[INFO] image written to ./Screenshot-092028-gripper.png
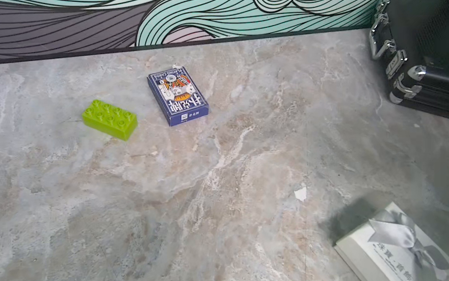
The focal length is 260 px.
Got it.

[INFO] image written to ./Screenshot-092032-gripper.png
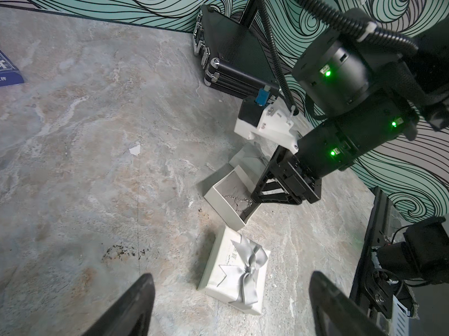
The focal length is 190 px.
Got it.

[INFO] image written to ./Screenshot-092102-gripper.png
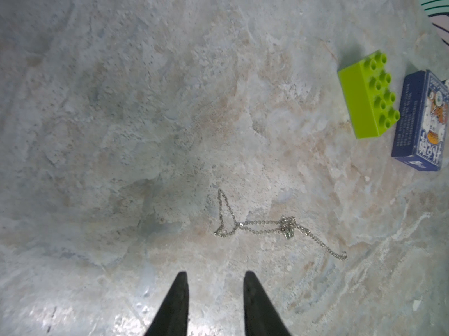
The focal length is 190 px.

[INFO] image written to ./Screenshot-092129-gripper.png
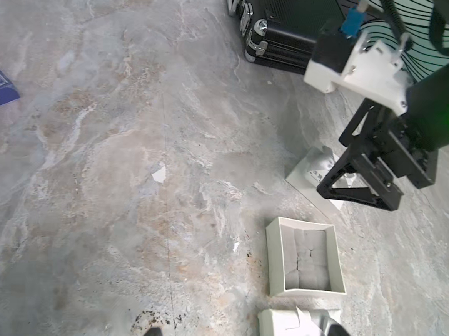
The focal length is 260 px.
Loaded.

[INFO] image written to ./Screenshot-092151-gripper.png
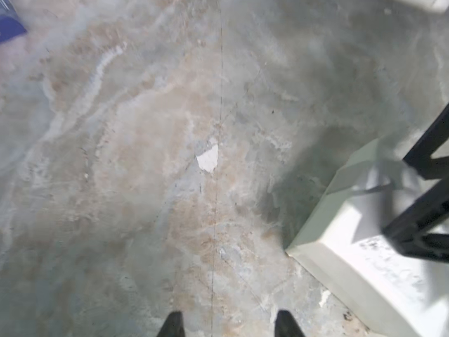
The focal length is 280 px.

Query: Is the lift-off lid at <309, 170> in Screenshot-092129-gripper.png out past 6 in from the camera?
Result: yes
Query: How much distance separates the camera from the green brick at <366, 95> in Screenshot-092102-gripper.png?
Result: 7 in
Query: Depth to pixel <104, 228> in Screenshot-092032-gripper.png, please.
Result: 9 in
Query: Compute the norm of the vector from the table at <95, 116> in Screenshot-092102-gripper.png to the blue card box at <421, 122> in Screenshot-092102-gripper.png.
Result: 12 in
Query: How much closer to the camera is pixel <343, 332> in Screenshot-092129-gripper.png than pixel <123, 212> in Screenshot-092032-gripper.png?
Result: 6 in
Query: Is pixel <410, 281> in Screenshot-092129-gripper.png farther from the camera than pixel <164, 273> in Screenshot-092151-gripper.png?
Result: yes
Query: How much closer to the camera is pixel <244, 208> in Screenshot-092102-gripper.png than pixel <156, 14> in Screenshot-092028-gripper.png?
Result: 13 in
